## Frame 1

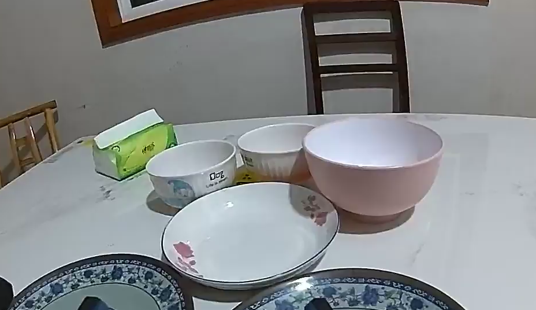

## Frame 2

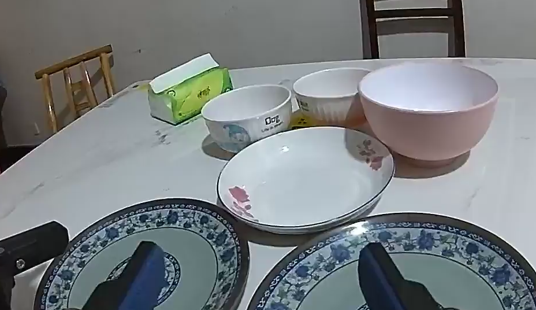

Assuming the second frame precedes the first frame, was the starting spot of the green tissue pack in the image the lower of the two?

no

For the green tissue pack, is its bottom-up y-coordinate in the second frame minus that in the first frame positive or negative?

positive

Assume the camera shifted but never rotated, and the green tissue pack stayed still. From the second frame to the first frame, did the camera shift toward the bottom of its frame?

no

